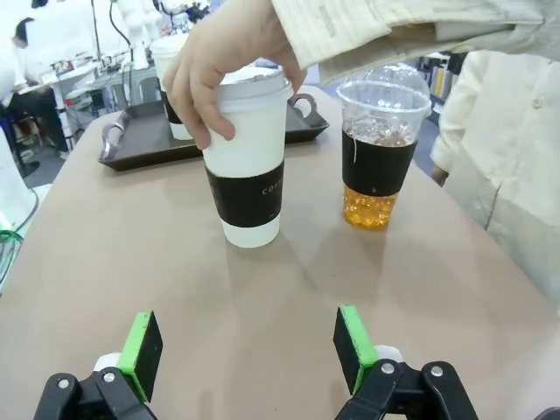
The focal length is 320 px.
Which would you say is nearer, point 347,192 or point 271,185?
point 271,185

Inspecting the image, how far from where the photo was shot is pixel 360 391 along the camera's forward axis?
79mm

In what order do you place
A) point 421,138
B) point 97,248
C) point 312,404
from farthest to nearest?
1. point 421,138
2. point 97,248
3. point 312,404

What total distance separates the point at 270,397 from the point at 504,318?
0.743 feet

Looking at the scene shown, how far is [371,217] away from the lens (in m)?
0.338

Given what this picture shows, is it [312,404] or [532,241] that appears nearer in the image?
[312,404]

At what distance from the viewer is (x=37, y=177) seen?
2246 millimetres

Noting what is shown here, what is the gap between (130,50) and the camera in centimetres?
181.7

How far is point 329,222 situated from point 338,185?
0.081 metres

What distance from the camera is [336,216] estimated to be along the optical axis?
36.7 centimetres

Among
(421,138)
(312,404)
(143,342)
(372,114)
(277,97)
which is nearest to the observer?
(143,342)

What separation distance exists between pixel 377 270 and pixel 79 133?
2.944 meters

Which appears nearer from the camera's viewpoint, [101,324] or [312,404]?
[312,404]

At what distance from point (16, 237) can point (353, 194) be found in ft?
2.235

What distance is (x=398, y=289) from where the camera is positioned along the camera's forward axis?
0.280 metres

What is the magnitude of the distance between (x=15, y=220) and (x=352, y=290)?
0.737m

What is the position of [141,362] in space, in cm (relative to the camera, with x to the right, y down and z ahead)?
(-4.7, 4.9, 9.3)

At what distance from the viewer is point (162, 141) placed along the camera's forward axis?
537mm

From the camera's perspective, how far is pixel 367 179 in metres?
0.301

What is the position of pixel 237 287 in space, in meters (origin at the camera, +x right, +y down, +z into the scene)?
(-0.040, 0.063, 0.285)

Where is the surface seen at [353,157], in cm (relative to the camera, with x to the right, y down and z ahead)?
(7.1, -5.8, 29.7)

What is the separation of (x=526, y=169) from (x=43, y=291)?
574 mm

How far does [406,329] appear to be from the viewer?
0.801ft
